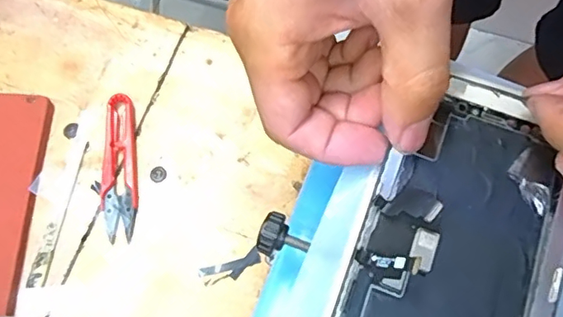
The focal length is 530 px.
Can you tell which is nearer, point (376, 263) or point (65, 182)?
point (376, 263)

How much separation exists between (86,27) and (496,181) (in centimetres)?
31.3

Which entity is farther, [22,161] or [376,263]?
[22,161]

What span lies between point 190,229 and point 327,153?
16.3 cm

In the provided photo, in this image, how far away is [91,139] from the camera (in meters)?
0.367

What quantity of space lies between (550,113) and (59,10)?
1.158 ft

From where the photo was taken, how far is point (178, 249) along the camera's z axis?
345 mm

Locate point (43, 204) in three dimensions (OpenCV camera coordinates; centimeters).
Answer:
(-15.9, 3.1, 34.7)

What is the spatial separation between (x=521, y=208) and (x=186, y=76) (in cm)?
25.1

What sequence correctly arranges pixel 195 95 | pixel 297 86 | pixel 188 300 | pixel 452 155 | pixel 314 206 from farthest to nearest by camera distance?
pixel 195 95 > pixel 188 300 > pixel 314 206 > pixel 452 155 > pixel 297 86

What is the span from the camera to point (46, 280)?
33.1 cm

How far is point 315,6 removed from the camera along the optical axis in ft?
0.605

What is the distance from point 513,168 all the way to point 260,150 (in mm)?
183

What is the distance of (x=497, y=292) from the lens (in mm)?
207

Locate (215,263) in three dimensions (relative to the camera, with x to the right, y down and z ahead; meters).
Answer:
(-0.043, 0.068, 0.344)

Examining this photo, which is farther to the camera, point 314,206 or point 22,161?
point 22,161

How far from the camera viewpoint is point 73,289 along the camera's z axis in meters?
0.331

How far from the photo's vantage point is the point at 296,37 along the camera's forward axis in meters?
0.188

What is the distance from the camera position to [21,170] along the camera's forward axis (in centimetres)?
35.2

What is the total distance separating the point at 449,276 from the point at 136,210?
0.215 m

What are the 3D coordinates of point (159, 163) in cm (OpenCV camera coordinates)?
(-8.5, 0.4, 36.5)

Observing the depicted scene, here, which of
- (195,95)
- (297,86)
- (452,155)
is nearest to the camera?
(297,86)

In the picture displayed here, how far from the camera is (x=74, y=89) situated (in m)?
0.380
